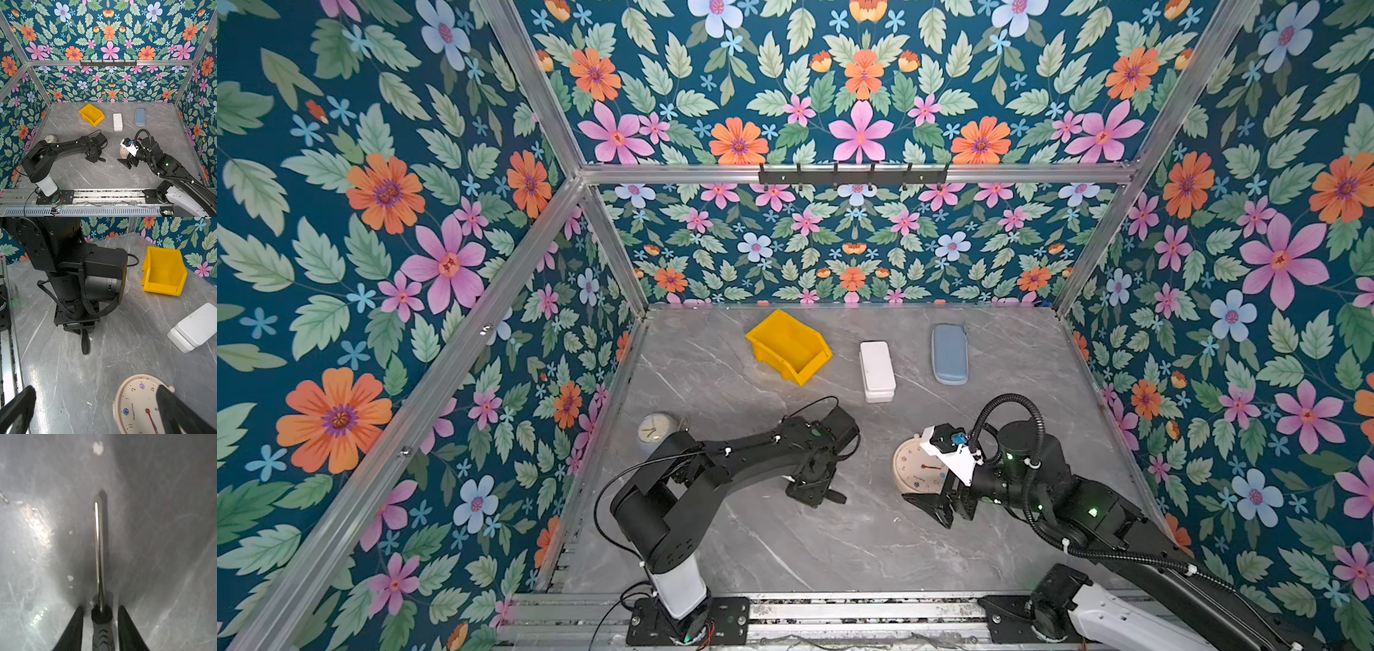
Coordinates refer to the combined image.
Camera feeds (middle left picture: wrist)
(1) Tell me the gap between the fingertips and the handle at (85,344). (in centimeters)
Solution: 23.5 cm in a straight line.
